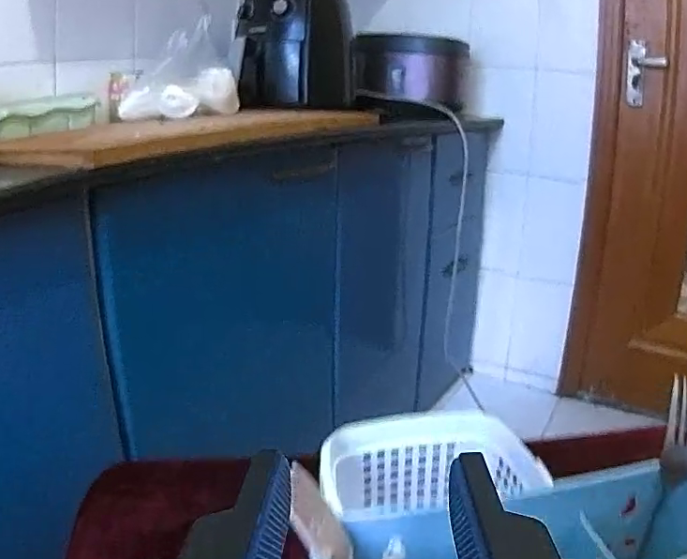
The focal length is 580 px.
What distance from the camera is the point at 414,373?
4.620 ft

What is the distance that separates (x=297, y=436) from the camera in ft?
3.245

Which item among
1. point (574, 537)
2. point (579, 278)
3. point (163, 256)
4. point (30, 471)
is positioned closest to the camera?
point (574, 537)

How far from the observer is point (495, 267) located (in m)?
1.668

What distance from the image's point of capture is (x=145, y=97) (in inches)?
37.20

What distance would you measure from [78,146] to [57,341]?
203mm

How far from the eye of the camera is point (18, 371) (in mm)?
511

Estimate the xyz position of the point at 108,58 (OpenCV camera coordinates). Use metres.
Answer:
(-0.485, -0.457, 1.063)

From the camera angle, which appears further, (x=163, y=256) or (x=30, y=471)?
(x=163, y=256)

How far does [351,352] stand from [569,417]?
2.649ft

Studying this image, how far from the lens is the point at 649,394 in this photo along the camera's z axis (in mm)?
1493

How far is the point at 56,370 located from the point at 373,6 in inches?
58.31

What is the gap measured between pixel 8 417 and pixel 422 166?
0.947 metres

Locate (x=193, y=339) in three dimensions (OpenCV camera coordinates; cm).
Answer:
(-19.4, 7.6, 72.8)

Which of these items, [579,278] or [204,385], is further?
[579,278]

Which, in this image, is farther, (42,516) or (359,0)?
(359,0)

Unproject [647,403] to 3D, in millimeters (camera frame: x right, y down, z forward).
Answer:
(888, 356, 1503)

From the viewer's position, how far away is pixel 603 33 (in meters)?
1.315

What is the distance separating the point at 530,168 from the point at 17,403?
1.399m

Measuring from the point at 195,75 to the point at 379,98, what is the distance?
538 mm

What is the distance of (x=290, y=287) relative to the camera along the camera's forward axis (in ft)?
2.932

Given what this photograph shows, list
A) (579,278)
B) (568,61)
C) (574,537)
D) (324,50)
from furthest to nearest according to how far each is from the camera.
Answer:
(579,278) → (568,61) → (324,50) → (574,537)

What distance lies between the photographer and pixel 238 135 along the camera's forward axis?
27.52 inches
